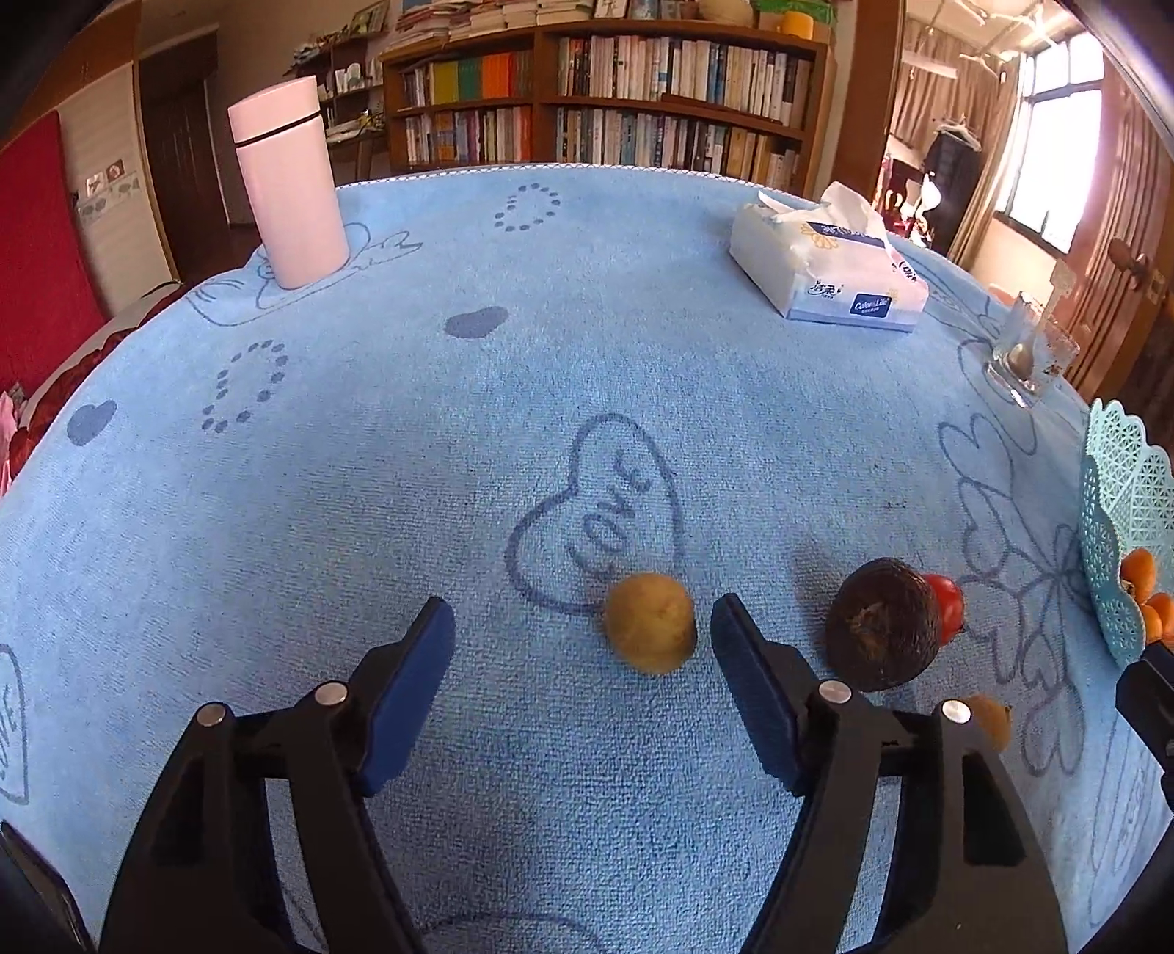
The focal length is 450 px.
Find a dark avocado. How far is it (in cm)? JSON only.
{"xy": [885, 624], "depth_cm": 10.5}
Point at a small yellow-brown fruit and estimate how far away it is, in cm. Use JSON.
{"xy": [650, 622], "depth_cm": 11.0}
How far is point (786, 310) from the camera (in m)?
0.235
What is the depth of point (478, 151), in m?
1.300
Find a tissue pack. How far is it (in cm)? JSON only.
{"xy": [830, 257], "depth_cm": 21.5}
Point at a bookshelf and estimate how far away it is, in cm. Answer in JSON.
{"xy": [610, 103], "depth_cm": 94.6}
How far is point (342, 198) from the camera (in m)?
0.312
